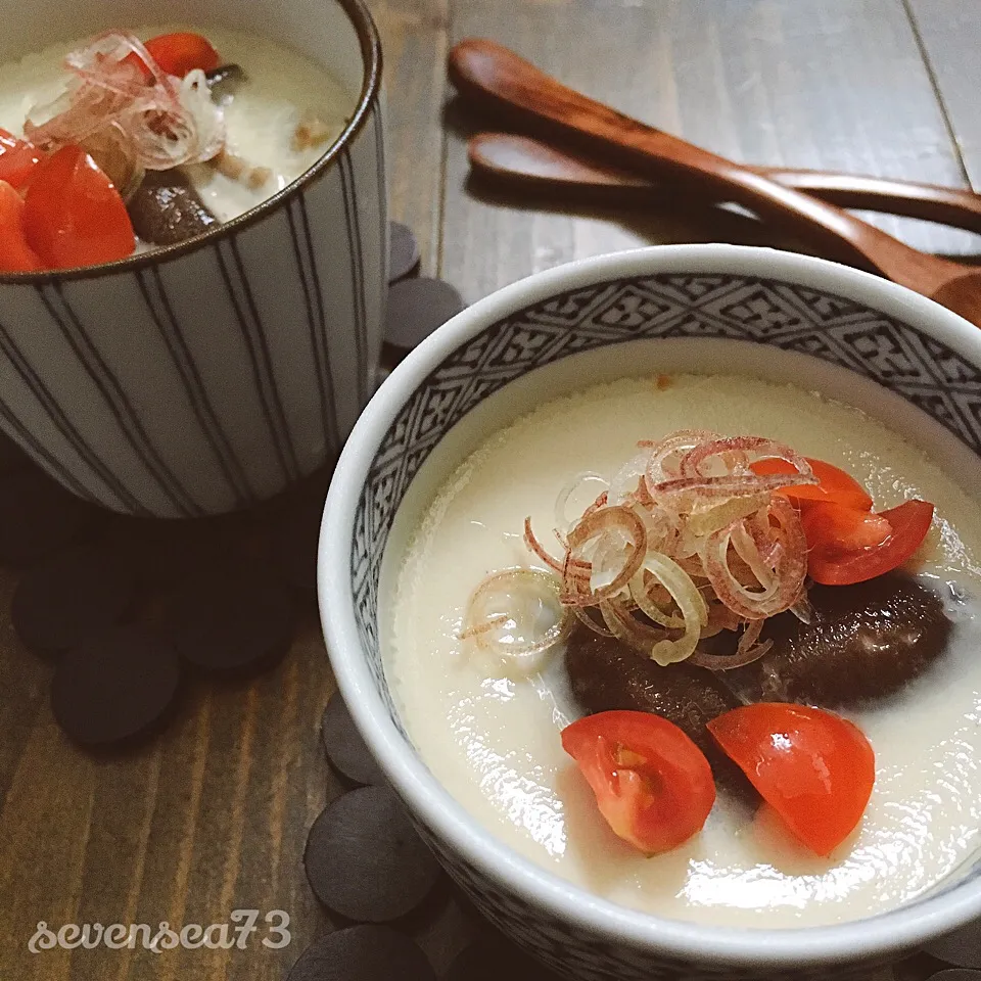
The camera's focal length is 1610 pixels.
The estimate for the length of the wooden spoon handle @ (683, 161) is 109 millimeters.
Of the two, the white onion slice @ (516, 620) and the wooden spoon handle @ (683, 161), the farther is the wooden spoon handle.
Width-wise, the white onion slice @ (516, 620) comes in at 15 millimeters.
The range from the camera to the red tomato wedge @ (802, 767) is 204 millimeters.
